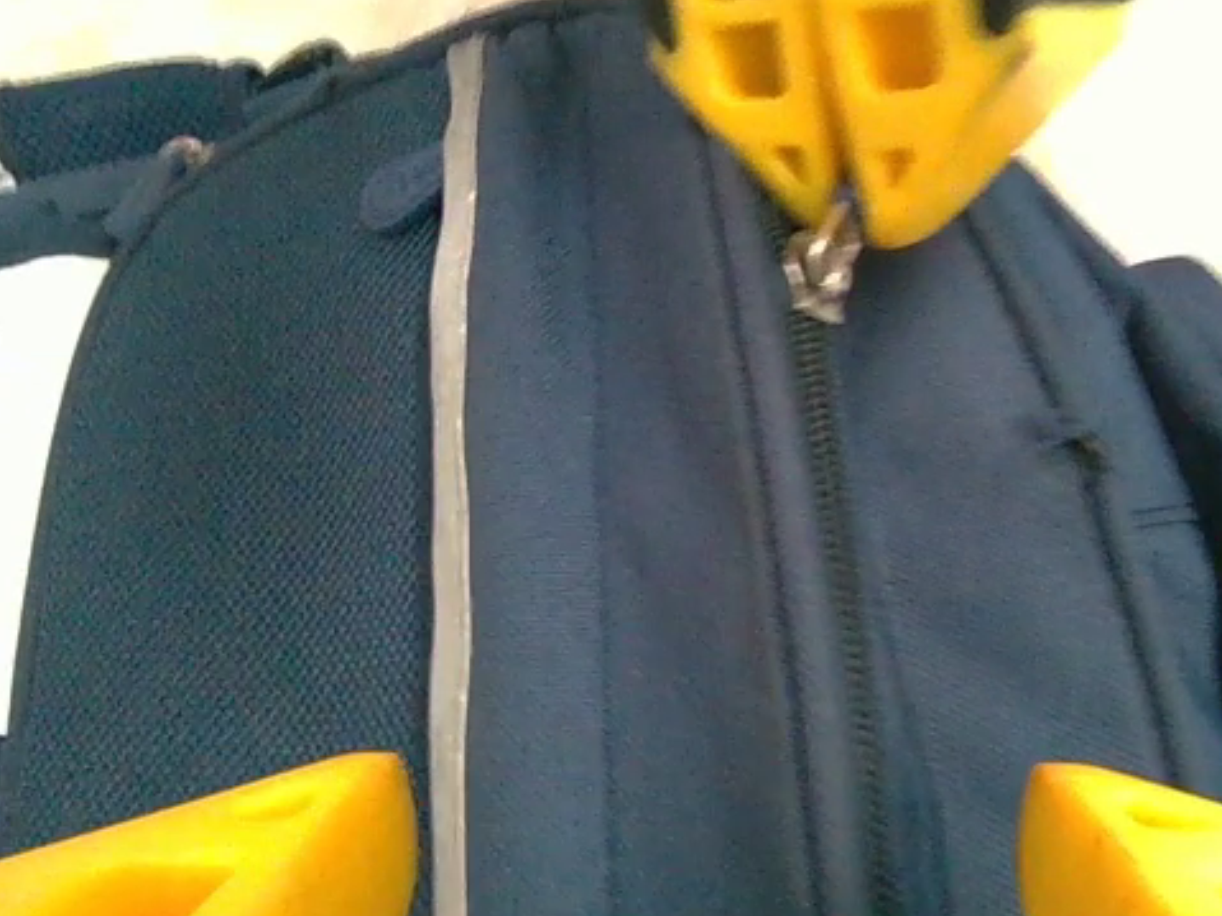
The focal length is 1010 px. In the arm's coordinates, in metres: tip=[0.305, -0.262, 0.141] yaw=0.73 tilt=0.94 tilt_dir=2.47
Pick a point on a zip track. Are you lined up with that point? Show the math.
Zip track: at (840, 595)
Spot straight below the gripper: (849, 887)
Error right in the image ≈ 0.010 m
Error up in the image ≈ 0.027 m
Image right, in the arm's axes = (cos(yaw), sin(yaw)) = (cos(0.73), sin(0.73)) = (0.745, 0.667)
Image up, in the arm's axes = (-sin(yaw), cos(yaw)) = (-0.667, 0.745)
Move = error right × image right + error up × image up = 0.010 × (0.745, 0.667) + 0.027 × (-0.667, 0.745) = (-0.011, 0.027) m
New position = tip + move = (0.305, -0.262) + (-0.011, 0.027) = (0.294, -0.235) m
Distance to move = √((-0.011)² + 0.027²) = 0.029 m
Lined up (within 0.02 m)? 0.029 ≥ 0.02, so no
